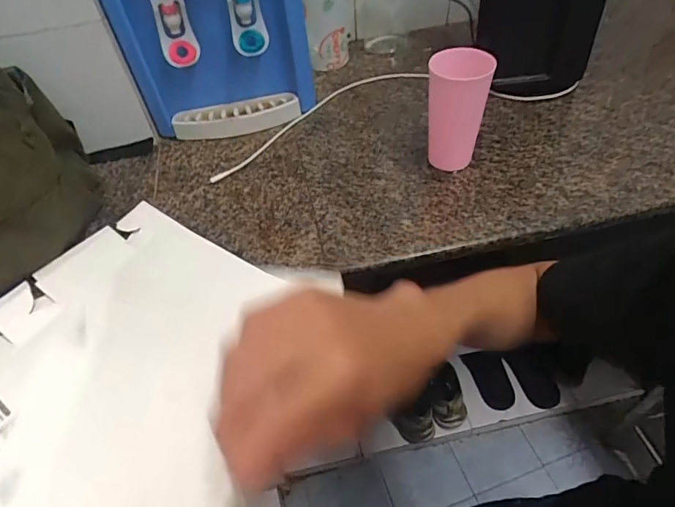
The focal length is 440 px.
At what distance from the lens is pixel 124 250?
0.571 metres

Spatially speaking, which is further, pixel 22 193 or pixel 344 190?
pixel 344 190

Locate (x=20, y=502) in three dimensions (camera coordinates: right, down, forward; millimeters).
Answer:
(-257, 202, 358)

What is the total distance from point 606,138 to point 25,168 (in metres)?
0.784

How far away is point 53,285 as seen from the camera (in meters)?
0.539

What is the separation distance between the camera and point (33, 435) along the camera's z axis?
0.414 m

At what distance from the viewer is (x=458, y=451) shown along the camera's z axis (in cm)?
117.0

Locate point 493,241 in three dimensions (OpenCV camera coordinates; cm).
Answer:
(19.6, -1.5, 55.2)

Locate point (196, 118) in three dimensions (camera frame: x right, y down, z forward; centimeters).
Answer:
(-23.4, -22.4, 73.1)

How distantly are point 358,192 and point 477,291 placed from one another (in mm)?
291

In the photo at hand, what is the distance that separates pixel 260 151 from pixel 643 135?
58.8 centimetres

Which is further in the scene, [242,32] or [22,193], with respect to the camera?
[242,32]

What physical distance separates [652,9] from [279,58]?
3.121 feet

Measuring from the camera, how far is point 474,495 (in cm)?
110.6

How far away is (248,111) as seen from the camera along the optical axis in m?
0.731

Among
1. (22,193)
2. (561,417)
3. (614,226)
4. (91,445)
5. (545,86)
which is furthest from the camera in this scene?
(561,417)

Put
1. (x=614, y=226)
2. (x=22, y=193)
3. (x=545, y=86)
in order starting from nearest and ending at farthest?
(x=22, y=193) → (x=614, y=226) → (x=545, y=86)

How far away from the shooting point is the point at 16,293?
527 millimetres

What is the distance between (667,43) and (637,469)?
0.990 meters

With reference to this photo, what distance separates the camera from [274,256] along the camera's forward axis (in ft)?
1.817

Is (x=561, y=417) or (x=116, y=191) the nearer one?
(x=116, y=191)

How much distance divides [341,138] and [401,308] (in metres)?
0.482

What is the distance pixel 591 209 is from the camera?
56.8cm
